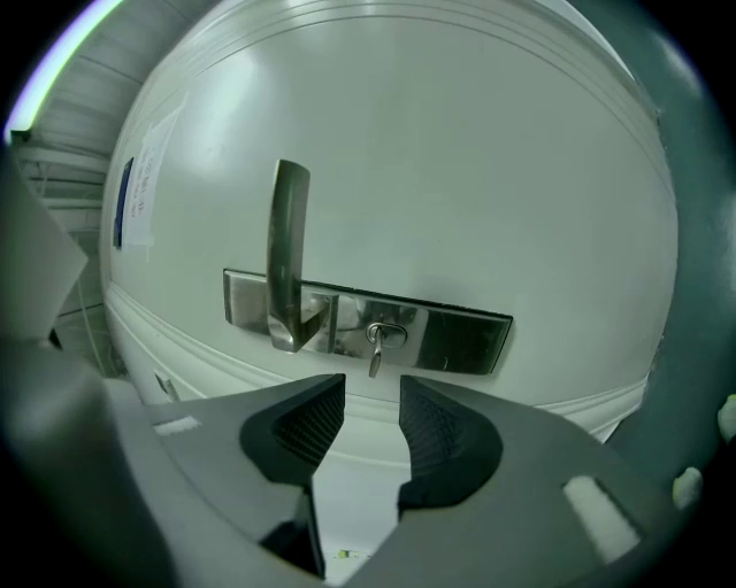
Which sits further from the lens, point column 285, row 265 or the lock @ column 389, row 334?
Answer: The lock @ column 389, row 334, by depth.
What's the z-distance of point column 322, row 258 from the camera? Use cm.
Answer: 15.9 centimetres from the camera.
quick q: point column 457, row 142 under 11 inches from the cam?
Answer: yes
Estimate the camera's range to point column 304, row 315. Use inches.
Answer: Roughly 5.8 inches from the viewpoint.
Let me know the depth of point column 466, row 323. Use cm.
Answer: I'd say 15.0 centimetres.
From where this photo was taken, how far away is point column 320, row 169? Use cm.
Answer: It's 13.9 centimetres away.
